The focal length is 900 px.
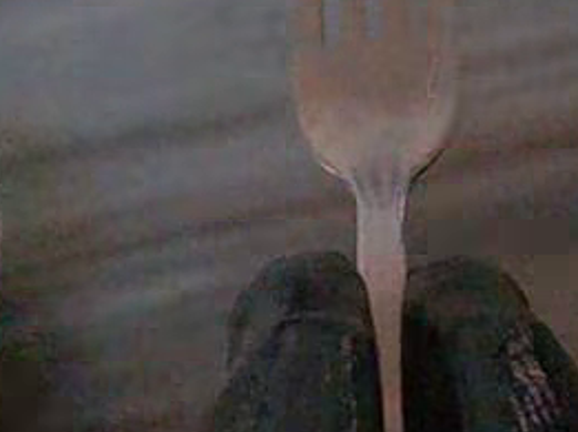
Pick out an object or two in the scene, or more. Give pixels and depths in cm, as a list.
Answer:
- fork (373, 56): 12.9 cm

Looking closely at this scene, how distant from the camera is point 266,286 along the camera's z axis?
91mm

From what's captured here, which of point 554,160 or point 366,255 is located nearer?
point 366,255

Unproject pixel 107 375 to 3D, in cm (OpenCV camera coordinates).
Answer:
(-3.0, 2.6, 14.6)

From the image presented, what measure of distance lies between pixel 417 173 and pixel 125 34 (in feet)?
0.439

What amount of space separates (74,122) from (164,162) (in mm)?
31

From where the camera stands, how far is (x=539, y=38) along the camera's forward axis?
0.637 ft

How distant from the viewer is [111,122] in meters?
0.201

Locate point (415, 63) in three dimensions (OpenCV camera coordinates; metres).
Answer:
(0.018, -0.021, 0.128)

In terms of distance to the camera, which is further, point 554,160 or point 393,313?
point 554,160

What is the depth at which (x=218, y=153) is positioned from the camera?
185 millimetres

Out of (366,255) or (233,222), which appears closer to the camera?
(366,255)

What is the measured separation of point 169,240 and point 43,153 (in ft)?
0.153

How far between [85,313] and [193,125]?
0.054 metres

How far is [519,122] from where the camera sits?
174 millimetres

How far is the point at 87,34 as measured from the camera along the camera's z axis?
0.236 metres

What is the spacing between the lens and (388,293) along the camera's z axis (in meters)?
0.107

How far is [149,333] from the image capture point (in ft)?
0.495
